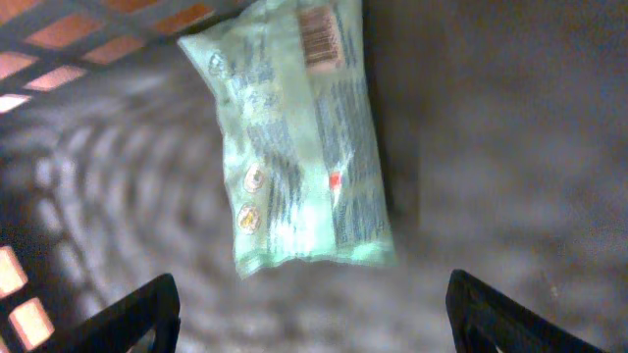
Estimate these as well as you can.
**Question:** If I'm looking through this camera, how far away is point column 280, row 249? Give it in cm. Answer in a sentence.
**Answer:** The range from the camera to point column 280, row 249 is 14.3 cm.

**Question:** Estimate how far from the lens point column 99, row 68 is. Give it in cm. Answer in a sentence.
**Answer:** Looking through the camera, point column 99, row 68 is about 15.5 cm away.

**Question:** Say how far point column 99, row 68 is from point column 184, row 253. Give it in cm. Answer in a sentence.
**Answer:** Between point column 99, row 68 and point column 184, row 253, the distance is 10.9 cm.

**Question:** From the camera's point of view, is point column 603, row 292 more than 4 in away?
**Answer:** yes

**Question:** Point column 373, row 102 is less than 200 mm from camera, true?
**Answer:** yes

